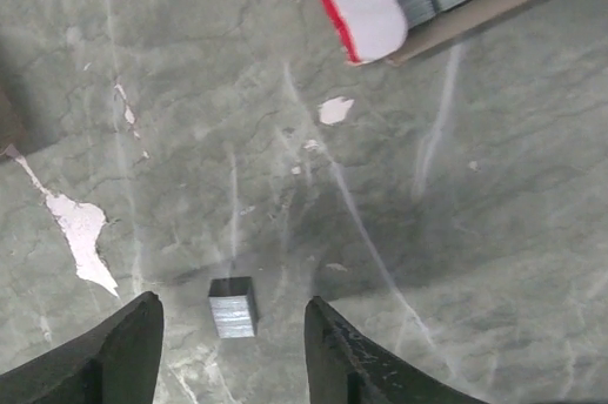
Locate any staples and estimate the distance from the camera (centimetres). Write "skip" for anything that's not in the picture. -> x=233, y=309, 15.4 cm
